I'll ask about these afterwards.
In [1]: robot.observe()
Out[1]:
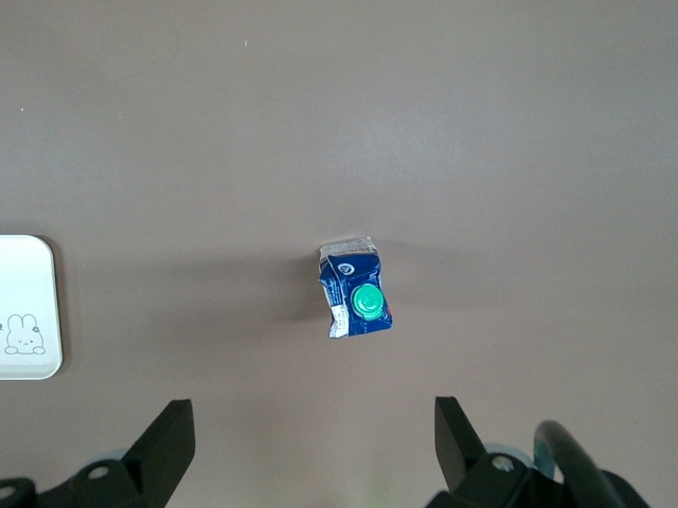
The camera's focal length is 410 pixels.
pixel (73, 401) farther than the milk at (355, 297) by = 225 millimetres
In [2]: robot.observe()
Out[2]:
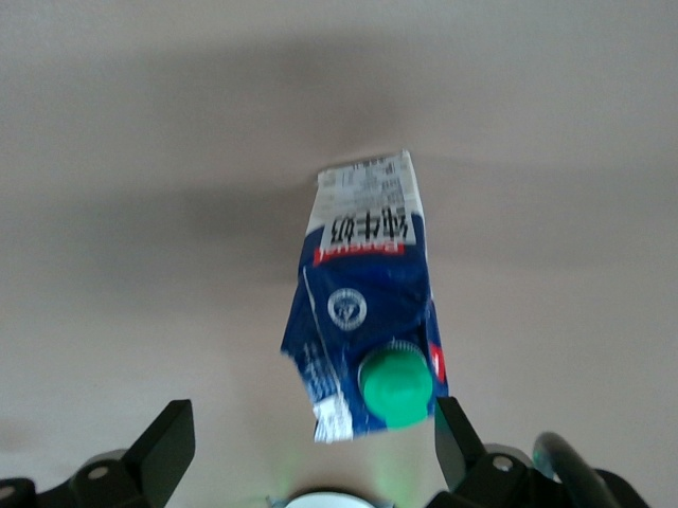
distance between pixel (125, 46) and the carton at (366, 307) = 272 millimetres
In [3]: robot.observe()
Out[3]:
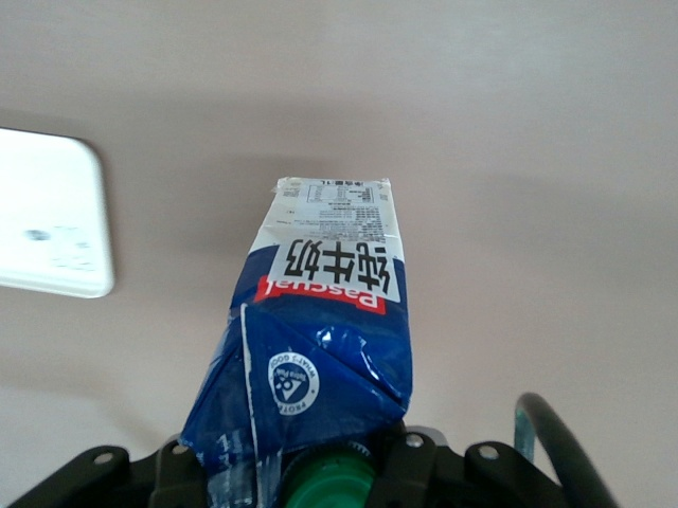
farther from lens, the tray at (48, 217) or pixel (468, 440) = pixel (468, 440)
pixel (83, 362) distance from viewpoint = 637 millimetres
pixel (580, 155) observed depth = 444 millimetres
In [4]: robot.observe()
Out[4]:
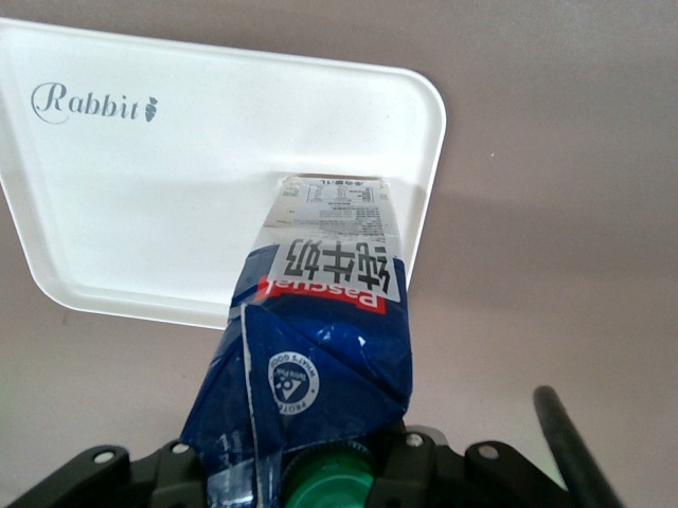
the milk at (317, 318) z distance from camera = 126 millimetres
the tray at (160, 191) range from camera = 299 millimetres
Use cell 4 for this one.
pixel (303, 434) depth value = 115 millimetres
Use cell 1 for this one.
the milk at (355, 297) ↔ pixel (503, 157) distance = 340 millimetres
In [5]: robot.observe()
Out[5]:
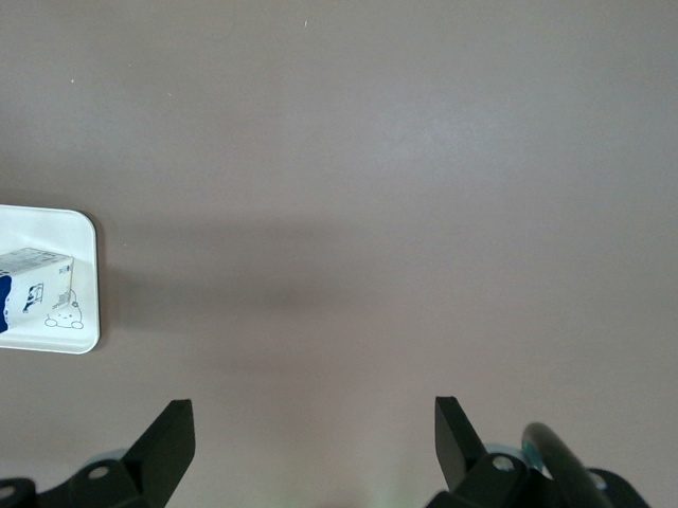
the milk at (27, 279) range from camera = 509 millimetres
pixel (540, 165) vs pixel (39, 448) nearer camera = pixel (540, 165)
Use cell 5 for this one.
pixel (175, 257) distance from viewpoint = 597 millimetres
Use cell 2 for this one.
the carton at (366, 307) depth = 181 millimetres
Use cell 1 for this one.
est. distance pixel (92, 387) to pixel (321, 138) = 520 millimetres
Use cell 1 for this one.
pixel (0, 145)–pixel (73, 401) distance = 395 millimetres
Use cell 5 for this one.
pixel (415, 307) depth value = 596 millimetres
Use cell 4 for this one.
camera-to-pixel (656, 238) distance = 300 millimetres
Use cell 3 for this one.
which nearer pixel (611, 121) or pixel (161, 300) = pixel (611, 121)
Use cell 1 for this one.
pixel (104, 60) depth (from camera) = 564 millimetres
